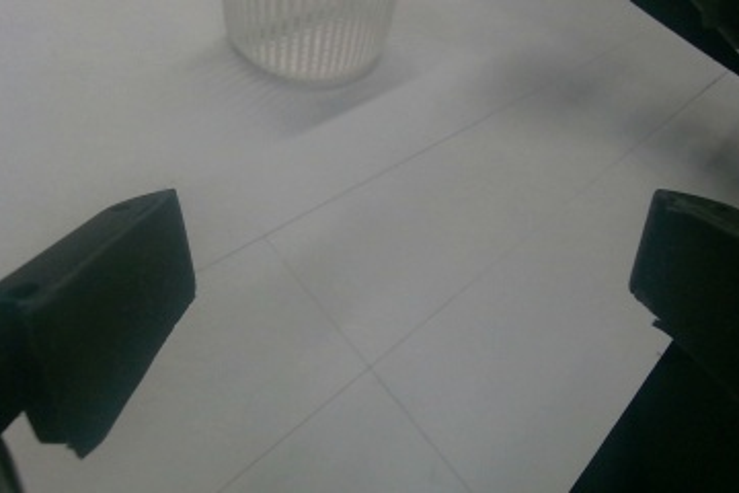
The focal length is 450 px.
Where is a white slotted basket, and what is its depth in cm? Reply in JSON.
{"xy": [313, 40], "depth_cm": 28.7}
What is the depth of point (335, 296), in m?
0.241
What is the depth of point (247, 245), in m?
0.243
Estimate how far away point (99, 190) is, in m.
0.238
